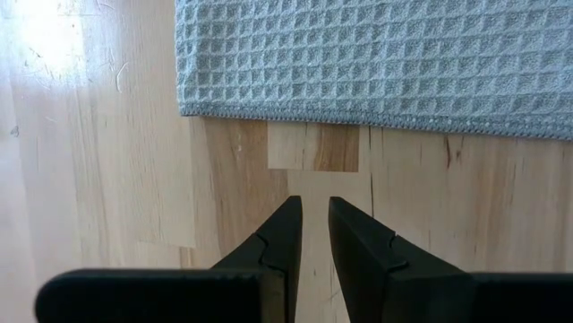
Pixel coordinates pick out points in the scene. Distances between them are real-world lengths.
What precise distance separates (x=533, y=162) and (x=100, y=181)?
23.3 cm

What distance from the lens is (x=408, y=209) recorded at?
0.140 m

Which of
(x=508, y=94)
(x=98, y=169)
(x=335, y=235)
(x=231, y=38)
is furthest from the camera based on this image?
(x=98, y=169)

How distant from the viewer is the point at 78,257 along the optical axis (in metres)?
0.194

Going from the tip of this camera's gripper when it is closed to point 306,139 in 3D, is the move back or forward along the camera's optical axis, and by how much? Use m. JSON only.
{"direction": "forward", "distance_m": 0.036}

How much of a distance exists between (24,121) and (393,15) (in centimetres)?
23.6

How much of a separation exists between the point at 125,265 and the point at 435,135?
7.67 inches

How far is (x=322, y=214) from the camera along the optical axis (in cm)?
15.0

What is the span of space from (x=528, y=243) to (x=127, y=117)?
8.61 inches

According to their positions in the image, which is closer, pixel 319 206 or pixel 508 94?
pixel 508 94

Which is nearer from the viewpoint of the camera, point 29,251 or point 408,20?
point 408,20

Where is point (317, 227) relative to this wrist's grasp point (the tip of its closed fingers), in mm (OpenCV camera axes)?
(5, 14, 42)

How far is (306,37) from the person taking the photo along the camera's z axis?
0.133m

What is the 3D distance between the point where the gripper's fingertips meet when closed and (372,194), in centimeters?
4.6

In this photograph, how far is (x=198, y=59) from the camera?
144 millimetres

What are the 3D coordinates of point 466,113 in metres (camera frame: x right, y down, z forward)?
(0.075, -0.022, 0.122)

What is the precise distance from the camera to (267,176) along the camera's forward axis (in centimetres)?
15.4

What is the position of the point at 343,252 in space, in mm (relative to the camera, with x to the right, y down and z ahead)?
(16, 25, 84)

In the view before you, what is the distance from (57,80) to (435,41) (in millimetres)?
216

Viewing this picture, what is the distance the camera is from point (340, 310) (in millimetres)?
154

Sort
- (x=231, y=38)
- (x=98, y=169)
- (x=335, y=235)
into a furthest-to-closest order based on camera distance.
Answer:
(x=98, y=169)
(x=231, y=38)
(x=335, y=235)

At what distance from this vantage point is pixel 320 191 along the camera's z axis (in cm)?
14.9

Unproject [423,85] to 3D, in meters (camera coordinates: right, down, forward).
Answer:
(0.058, -0.034, 0.124)

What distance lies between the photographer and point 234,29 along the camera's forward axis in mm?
142

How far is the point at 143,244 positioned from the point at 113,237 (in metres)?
0.023

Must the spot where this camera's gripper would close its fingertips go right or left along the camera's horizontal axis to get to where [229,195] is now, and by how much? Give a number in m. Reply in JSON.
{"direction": "left", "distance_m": 0.043}

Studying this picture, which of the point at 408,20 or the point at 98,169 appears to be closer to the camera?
the point at 408,20
